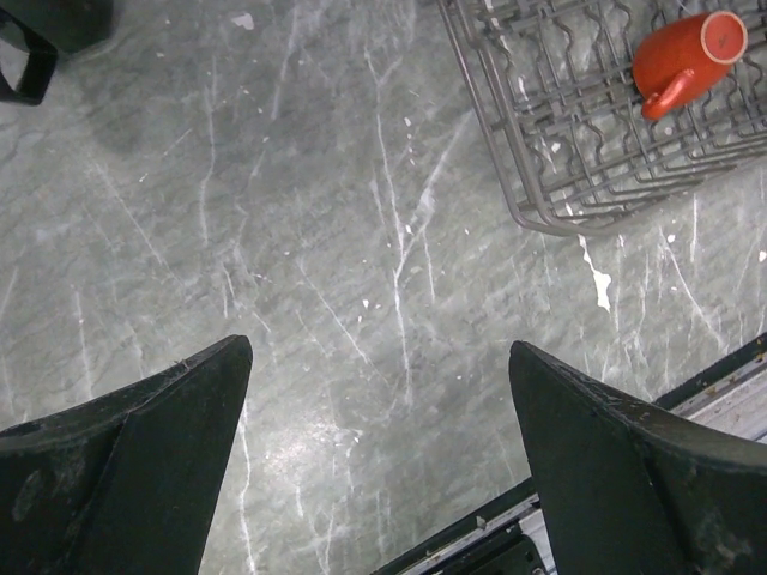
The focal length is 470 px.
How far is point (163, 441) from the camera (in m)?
0.095
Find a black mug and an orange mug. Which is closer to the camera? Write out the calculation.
Black mug: at (46, 29), depth ≈ 25.0 cm
Orange mug: at (686, 56), depth ≈ 34.5 cm
Compare the depths: 25.0 < 34.5
Answer: black mug
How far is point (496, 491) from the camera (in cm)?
41.3
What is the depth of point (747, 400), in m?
0.460
